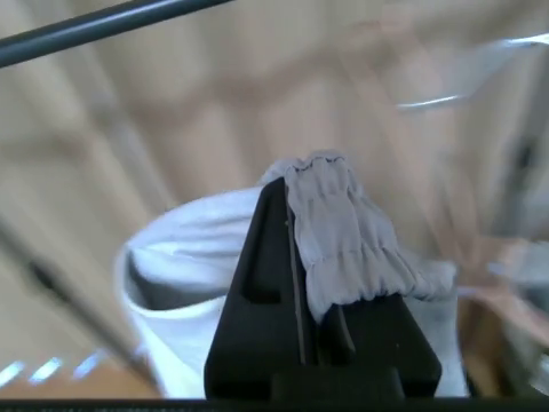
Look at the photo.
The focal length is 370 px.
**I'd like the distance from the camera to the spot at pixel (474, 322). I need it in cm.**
Somewhere near 110 centimetres.

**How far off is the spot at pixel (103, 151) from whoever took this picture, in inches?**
The depth is 26 inches.

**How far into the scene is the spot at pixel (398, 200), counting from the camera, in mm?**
Around 911 millimetres.

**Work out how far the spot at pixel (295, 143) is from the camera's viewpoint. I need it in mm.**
I'd say 759 millimetres.

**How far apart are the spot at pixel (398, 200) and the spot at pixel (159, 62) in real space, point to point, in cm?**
Estimated: 62 centimetres.

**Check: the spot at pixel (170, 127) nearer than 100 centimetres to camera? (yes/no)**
yes

